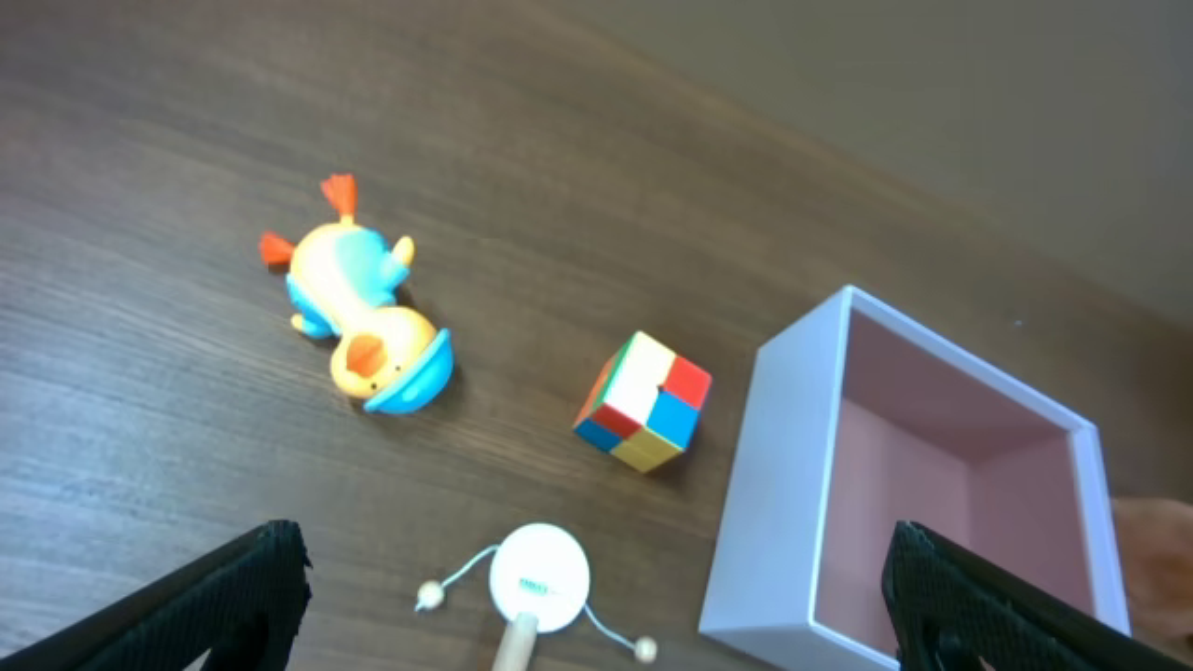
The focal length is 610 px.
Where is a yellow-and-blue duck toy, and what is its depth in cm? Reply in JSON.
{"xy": [392, 356], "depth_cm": 28.0}
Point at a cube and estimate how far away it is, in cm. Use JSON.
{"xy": [640, 412], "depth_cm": 31.1}
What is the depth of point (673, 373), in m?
0.33
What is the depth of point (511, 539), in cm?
30.0
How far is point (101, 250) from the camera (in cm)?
29.8
